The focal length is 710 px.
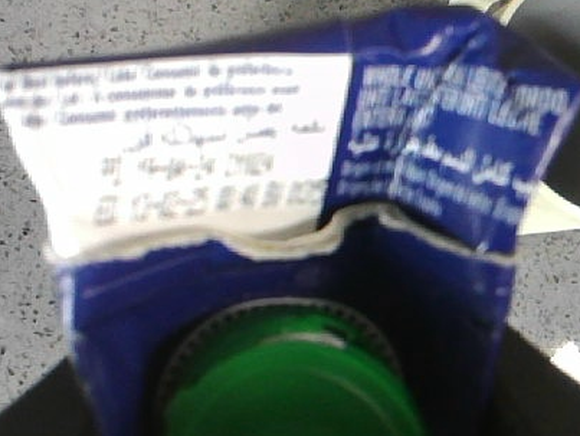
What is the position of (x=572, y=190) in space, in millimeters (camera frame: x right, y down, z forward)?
(102, -10, 254)

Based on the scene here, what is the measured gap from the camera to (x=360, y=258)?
8.9 cm

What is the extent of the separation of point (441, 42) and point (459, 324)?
3.3cm

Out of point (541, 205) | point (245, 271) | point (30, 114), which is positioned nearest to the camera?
point (30, 114)

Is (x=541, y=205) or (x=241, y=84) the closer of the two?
(x=241, y=84)

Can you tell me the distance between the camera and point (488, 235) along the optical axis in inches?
3.22

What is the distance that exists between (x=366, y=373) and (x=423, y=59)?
36 millimetres

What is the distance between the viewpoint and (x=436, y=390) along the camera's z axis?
0.304 ft

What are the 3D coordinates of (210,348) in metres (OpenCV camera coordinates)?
(-0.009, 0.015, 0.084)

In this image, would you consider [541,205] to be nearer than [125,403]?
No

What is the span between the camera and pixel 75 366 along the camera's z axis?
3.17 inches

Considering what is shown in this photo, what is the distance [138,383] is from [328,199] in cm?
3.0

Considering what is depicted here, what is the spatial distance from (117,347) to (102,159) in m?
0.023

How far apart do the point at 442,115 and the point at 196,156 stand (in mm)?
29

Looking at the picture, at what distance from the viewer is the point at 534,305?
308 mm

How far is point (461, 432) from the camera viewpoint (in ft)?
0.270

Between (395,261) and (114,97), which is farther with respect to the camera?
(395,261)

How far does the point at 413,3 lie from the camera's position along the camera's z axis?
1.010 feet

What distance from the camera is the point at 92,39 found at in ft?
0.880

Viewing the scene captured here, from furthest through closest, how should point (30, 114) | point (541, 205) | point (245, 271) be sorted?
point (541, 205) > point (245, 271) > point (30, 114)

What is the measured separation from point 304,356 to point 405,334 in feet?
0.058

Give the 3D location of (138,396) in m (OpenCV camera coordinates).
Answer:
(-0.017, 0.020, 0.082)

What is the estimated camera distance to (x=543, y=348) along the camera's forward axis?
308 mm
